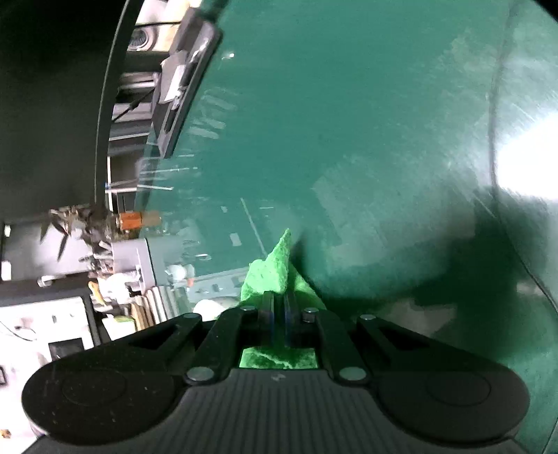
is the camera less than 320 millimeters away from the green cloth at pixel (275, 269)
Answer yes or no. yes
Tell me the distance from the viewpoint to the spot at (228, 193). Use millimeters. 248 millimeters
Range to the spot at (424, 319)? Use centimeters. 11.4 centimeters
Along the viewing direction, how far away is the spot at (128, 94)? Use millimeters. 1280 millimeters
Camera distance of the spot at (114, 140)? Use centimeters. 116.2 centimeters
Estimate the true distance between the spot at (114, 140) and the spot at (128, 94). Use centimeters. 40.2 centimeters
